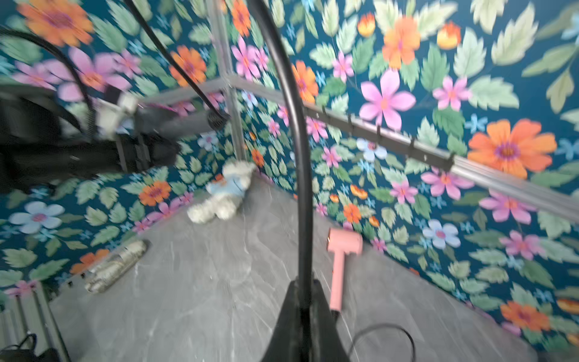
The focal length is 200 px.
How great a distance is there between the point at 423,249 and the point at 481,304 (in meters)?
0.20

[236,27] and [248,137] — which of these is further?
[248,137]

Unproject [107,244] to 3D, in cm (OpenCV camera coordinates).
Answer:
(-67.3, 22.3, 71.1)

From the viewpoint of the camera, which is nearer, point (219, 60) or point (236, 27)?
point (236, 27)

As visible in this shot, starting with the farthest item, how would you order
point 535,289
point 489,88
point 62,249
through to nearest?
point 62,249
point 535,289
point 489,88

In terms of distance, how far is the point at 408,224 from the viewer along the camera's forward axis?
598 mm

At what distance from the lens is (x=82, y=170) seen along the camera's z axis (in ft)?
1.02

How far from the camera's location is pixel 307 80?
583mm

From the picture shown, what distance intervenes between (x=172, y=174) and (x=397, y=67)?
82.7 centimetres

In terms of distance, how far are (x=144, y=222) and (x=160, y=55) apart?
1.858 feet

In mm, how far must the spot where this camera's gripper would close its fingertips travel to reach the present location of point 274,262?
619

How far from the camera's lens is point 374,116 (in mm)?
506

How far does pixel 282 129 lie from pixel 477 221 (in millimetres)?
600

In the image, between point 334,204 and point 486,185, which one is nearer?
point 486,185

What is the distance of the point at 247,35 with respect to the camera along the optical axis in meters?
0.64

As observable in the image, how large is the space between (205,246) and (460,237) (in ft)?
2.51

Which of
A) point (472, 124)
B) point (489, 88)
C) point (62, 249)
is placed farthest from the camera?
point (62, 249)

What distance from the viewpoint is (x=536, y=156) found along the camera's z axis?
0.35 metres

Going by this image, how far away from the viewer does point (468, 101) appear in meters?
0.38

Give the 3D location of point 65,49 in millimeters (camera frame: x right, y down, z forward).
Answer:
(-544, -274, 472)

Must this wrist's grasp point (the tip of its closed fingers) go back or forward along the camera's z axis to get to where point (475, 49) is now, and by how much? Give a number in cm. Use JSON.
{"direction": "forward", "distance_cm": 24.9}

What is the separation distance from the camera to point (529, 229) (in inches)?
16.43

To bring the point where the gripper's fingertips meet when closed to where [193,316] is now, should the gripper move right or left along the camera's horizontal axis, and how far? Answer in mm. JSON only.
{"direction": "left", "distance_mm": 287}

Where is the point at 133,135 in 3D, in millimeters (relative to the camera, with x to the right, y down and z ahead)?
(-287, -65, 350)

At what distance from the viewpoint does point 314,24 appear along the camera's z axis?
497 mm

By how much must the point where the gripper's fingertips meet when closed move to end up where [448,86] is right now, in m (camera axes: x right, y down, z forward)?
(0.286, -0.212, 0.295)

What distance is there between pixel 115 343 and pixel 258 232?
0.44 metres
